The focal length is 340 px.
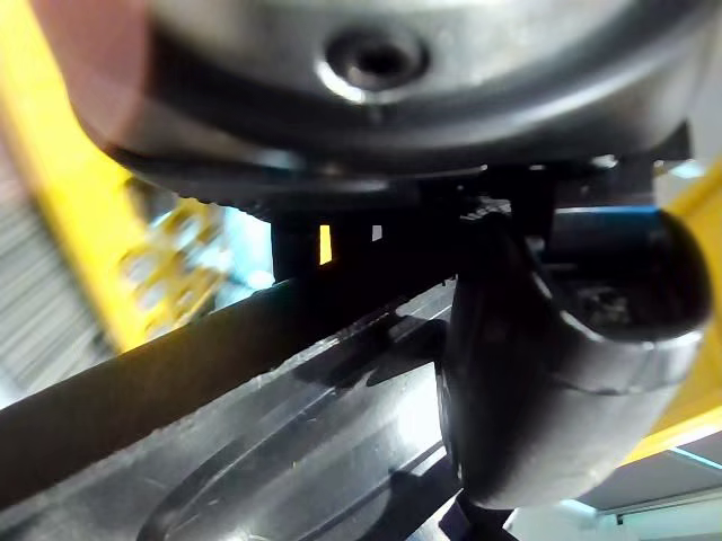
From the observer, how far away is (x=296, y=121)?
0.046m

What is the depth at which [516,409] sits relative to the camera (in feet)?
0.206

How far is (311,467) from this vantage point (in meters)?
0.100

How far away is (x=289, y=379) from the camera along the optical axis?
0.072 m

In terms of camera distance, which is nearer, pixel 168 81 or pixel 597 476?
pixel 168 81

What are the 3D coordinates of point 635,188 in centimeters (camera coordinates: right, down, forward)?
(4.1, -1.6, 5.3)

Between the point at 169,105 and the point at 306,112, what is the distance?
0.018m

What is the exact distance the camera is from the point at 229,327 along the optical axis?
7.3 cm

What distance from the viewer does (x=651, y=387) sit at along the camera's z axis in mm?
49

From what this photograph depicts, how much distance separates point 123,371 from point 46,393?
0.046 ft

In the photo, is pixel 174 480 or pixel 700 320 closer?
pixel 700 320

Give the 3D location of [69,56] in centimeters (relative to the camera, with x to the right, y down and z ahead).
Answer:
(-4.0, -3.0, 4.3)

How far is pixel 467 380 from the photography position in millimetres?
76

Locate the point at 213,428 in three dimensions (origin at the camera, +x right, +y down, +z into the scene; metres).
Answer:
(-0.032, 0.028, 0.066)

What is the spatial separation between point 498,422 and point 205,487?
0.066m

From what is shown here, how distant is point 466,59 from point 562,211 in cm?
2.7

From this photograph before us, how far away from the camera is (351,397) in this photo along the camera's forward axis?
93 millimetres

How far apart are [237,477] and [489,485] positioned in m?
0.060

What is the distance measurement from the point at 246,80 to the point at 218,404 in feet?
0.175

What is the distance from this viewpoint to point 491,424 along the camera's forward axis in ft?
0.233
